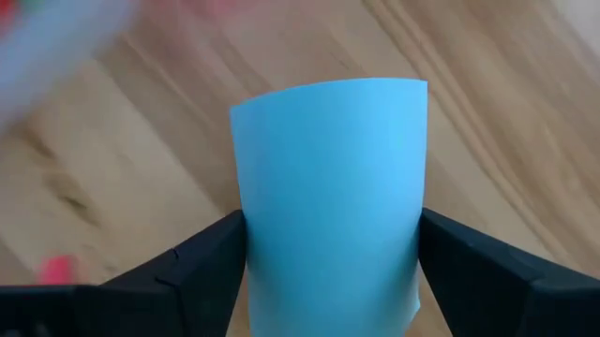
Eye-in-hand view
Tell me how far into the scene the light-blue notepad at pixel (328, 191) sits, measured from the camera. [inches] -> 3.1in.
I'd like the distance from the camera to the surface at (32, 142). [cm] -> 14.1cm.
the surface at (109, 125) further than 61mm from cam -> Yes.
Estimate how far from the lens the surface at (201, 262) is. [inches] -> 2.7in.
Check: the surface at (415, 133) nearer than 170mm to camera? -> Yes.
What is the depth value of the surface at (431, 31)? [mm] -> 130mm.
